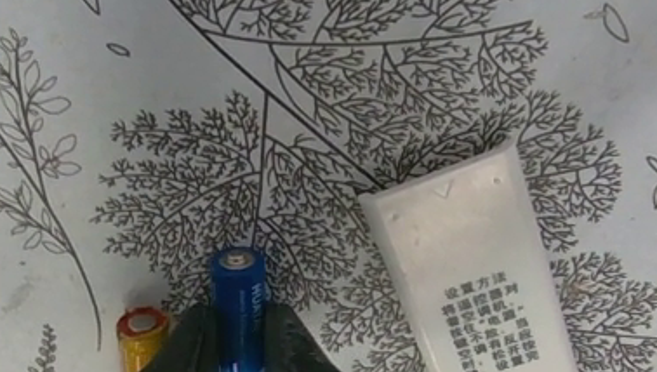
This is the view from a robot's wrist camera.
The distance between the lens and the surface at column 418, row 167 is 14.1 centimetres.
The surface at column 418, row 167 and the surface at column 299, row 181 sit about 2.2 centimetres from each other.
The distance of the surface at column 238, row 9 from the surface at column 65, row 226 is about 5.2 centimetres.
